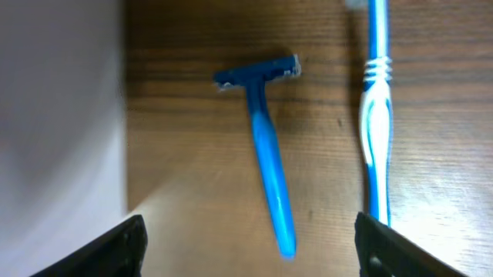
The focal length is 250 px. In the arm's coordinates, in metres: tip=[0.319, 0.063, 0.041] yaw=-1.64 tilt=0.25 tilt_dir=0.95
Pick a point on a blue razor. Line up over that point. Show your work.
Blue razor: at (250, 76)
Going straight down, the gripper lands at: (260, 180)
Offset right in the image ≈ -0.007 m
Offset up in the image ≈ 0.054 m
Image right, in the arm's axes = (cos(yaw), sin(yaw)) = (cos(-1.64), sin(-1.64)) = (-0.069, -0.998)
Image up, in the arm's axes = (-sin(yaw), cos(yaw)) = (0.998, -0.069)
Move = offset right × image right + offset up × image up = -0.007 × (-0.069, -0.998) + 0.054 × (0.998, -0.069) = (0.054, 0.003) m
Target = tip + move = (0.319, 0.063) + (0.054, 0.003) = (0.373, 0.066) m
Length of the move = √(0.054² + 0.003²) = 0.054 m
Lined up already (within 0.02 m)? 0.054 ≥ 0.02, so no
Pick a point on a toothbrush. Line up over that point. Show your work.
Toothbrush: at (375, 108)
Going straight down, the gripper lands at: (260, 180)
Offset right in the image ≈ 0.051 m
Offset up in the image ≈ 0.042 m
Image right, in the arm's axes = (cos(yaw), sin(yaw)) = (cos(-1.64), sin(-1.64)) = (-0.069, -0.998)
Image up, in the arm's axes = (-sin(yaw), cos(yaw)) = (0.998, -0.069)
Move = offset right × image right + offset up × image up = 0.051 × (-0.069, -0.998) + 0.042 × (0.998, -0.069) = (0.038, -0.054) m
Target = tip + move = (0.319, 0.063) + (0.038, -0.054) = (0.357, 0.009) m
Length of the move = √(0.038² + (-0.054)²) = 0.066 m
Lined up already (within 0.02 m)? 0.066 ≥ 0.02, so no
